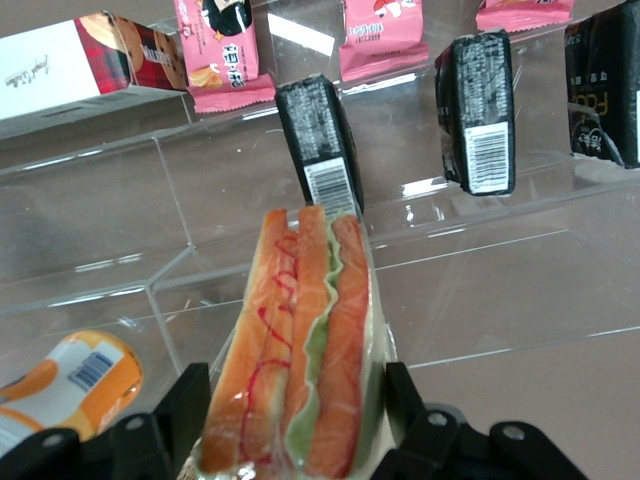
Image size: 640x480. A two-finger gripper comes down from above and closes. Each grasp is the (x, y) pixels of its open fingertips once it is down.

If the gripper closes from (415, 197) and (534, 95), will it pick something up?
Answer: Yes

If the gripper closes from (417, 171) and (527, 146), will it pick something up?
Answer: Yes

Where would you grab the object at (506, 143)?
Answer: [[423, 152], [517, 129]]

